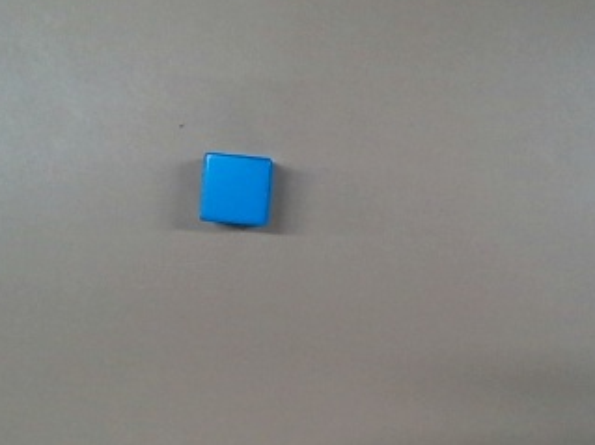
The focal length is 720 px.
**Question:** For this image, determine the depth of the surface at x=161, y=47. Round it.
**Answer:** 58 centimeters

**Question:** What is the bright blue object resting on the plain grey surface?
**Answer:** It appears to be a small block.

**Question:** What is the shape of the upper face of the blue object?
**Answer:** Roughly square, with slightly rounded corners

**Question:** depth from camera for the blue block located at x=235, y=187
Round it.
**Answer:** 53 centimeters

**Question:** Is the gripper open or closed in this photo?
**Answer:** The gripper is not visible in this photo, so its state cannot be determined.

